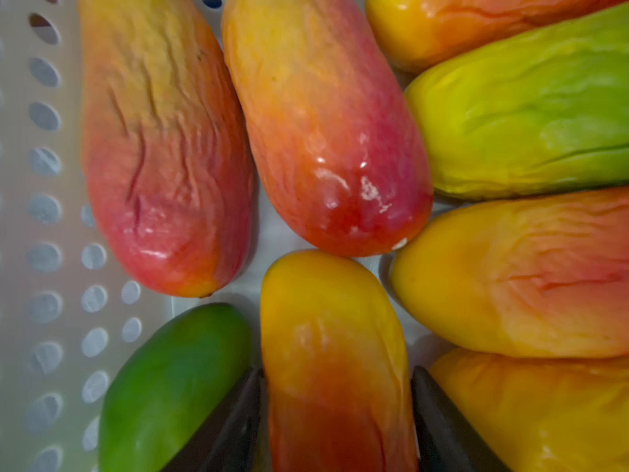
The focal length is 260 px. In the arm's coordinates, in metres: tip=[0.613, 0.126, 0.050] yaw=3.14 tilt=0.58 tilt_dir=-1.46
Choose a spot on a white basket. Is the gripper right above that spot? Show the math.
White basket: at (43, 262)
Spot straight below the gripper: (338, 381)
Gap right in the image ≈ -0.093 m
Gap up in the image ≈ 0.040 m
Image right, in the arm's axes = (cos(yaw), sin(yaw)) = (cos(3.14), sin(3.14)) = (-1.000, 0.002)
Image up, in the arm's axes = (-sin(yaw), cos(yaw)) = (-0.002, -1.000)
Move = gap right × image right + gap up × image up = -0.093 × (-1.000, 0.002) + 0.040 × (-0.002, -1.000) = (0.093, -0.040) m
New position = tip + move = (0.613, 0.126) + (0.093, -0.040) = (0.706, 0.086) m
Length of the move = √(0.093² + (-0.040)²) = 0.101 m
Lined up (within 0.02 m)? 0.101 ≥ 0.02, so no
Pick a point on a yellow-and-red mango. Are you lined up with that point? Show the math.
Yellow-and-red mango: at (330, 327)
Spot straight below the gripper: (338, 381)
Gap right in the image ≈ -0.001 m
Gap up in the image ≈ 0.022 m
Image right, in the arm's axes = (cos(yaw), sin(yaw)) = (cos(3.14), sin(3.14)) = (-1.000, 0.002)
Image up, in the arm's axes = (-sin(yaw), cos(yaw)) = (-0.002, -1.000)
Move = gap right × image right + gap up × image up = -0.001 × (-1.000, 0.002) + 0.022 × (-0.002, -1.000) = (0.001, -0.022) m
New position = tip + move = (0.613, 0.126) + (0.001, -0.022) = (0.614, 0.104) m
Length of the move = √(0.001² + (-0.022)²) = 0.022 m
Lined up (within 0.02 m)? 0.022 ≥ 0.02, so no
